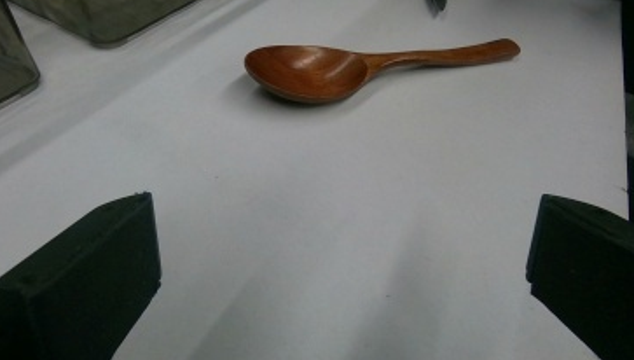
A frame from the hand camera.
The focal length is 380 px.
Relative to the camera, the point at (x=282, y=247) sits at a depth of 6 in.
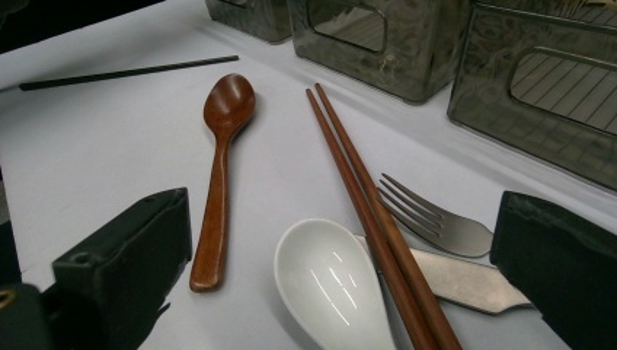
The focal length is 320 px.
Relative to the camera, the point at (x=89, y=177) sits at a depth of 9 in.
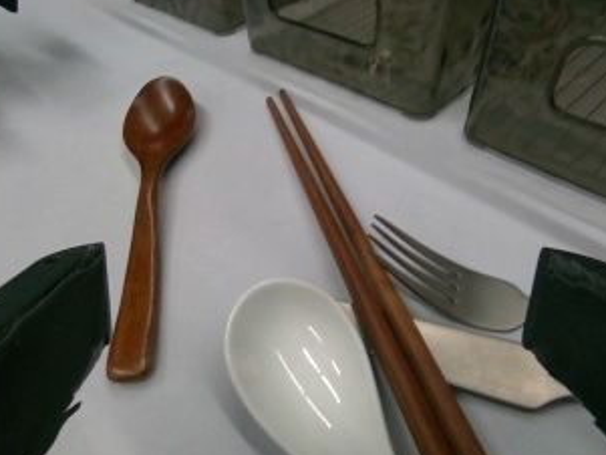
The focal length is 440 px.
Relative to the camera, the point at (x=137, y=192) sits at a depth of 9 in.
